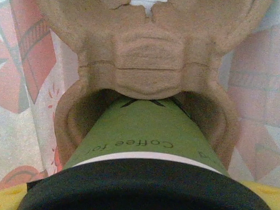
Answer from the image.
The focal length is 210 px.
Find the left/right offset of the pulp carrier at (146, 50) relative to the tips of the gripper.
3 millimetres to the right
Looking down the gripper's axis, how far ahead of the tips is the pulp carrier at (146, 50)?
roughly 43 millimetres
